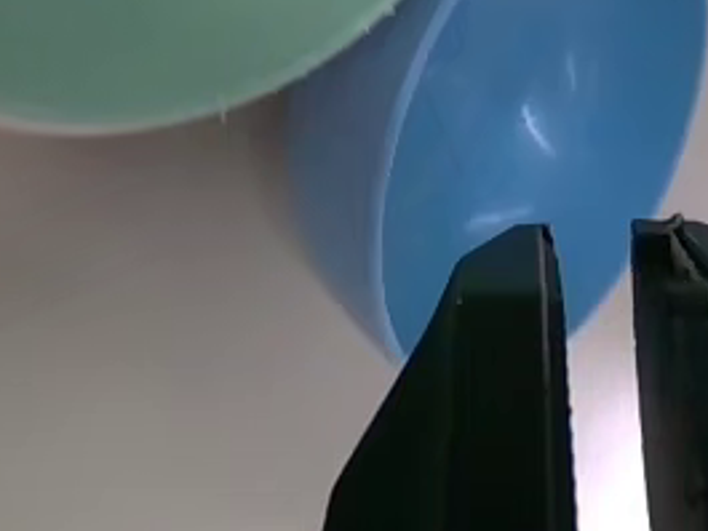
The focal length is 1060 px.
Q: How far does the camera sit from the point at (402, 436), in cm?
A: 7.1 centimetres.
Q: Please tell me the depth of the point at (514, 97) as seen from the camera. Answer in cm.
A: 28.1 centimetres.
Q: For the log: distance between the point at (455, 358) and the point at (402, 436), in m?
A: 0.006 metres.
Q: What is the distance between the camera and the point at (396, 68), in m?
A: 0.186 metres.
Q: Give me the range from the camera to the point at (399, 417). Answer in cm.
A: 7.2 centimetres.
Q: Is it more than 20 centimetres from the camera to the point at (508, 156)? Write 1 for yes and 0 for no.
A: 1
